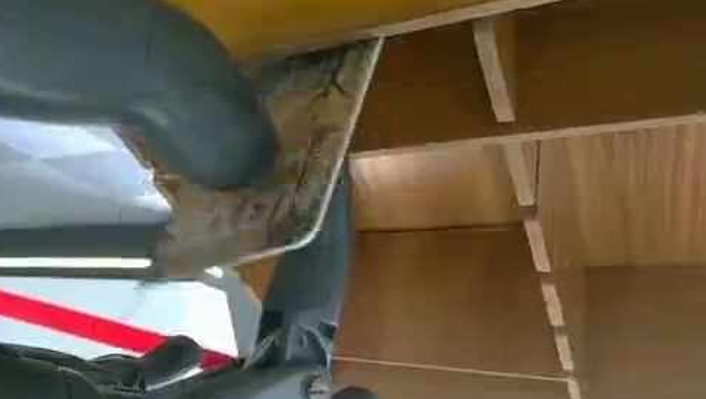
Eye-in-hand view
Looking at this photo, would you say the wooden shelves near 678,203 is nearer to the camera than the point at 386,9? (Y/N) N
Looking at this photo, would you say the point at 692,177 is nearer to the camera than the point at 689,31? (Y/N) N
Looking at this photo, would you say the point at 589,103 is nearer to the camera than the point at 595,162? (Y/N) Y
Does the gap between the lens and the point at 40,269 exceed 490 cm? (Y/N) N
